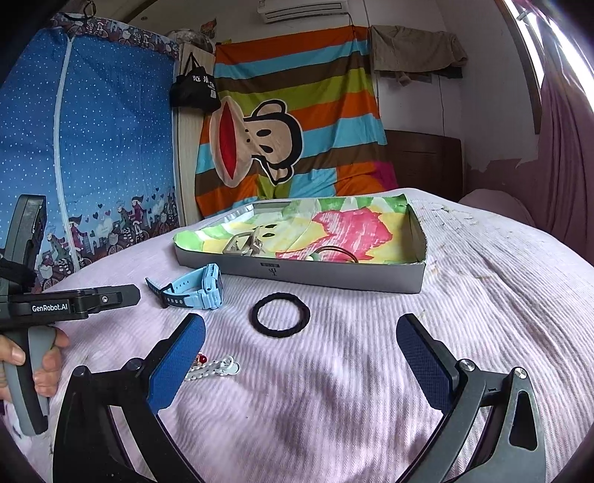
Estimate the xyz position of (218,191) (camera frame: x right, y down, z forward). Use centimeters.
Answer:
(-51.9, -38.5, 138.5)

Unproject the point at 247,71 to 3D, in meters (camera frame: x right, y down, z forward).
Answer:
(-0.403, -1.402, 1.351)

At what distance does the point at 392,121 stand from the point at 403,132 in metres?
0.122

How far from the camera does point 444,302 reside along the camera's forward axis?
0.581ft

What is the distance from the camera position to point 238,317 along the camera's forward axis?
0.207 meters

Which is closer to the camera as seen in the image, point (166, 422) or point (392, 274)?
point (166, 422)

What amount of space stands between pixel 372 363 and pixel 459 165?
1.802m

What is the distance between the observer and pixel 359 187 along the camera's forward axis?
1.239 m

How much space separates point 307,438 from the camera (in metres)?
0.105

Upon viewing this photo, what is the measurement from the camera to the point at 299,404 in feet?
0.418

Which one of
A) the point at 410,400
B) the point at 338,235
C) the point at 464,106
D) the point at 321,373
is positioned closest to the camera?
the point at 410,400

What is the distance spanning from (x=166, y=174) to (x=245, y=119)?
0.707 metres

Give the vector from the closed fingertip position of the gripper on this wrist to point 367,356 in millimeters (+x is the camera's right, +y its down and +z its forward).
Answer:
(50, 41, 20)

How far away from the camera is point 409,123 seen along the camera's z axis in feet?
4.487

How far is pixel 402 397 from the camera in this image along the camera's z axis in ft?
0.368

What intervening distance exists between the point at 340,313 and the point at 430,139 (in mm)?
1714

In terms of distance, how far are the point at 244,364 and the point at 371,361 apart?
9.8 centimetres

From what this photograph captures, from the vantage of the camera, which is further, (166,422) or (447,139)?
(447,139)

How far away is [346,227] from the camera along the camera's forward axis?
1.282ft

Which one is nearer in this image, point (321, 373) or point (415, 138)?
point (321, 373)

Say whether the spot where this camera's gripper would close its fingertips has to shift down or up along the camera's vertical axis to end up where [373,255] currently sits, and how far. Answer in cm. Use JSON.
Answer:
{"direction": "up", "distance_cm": 3.0}

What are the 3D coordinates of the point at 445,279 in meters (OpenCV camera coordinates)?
(0.161, 0.032, 0.212)

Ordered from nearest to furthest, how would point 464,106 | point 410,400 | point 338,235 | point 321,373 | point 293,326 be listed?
point 410,400 → point 321,373 → point 293,326 → point 338,235 → point 464,106

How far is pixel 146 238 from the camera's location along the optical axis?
96.2 cm

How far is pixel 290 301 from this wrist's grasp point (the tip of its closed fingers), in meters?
0.095

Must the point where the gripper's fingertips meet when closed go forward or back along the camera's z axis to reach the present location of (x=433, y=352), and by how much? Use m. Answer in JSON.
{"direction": "back", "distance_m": 0.059}

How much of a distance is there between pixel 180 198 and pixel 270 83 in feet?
3.565
